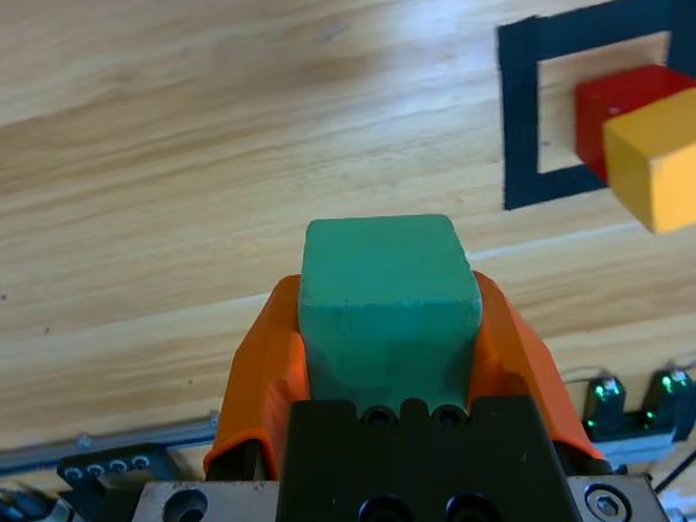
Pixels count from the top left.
Between the surface at x=561, y=222 and the surface at x=175, y=376, the nearer to the camera turns out to be the surface at x=561, y=222.
Seen from the camera, the surface at x=499, y=146 lies at a depth of 10.2 in.
The surface at x=175, y=376 and the surface at x=499, y=146 sit about 11.0 in from each other.
The surface at x=655, y=62 sits 9.3 in from the camera.
The direct distance between the surface at x=167, y=469 and the surface at x=655, y=62 works out to 17.2 in.
From the lens, the surface at x=650, y=440 is about 15.6 in away.
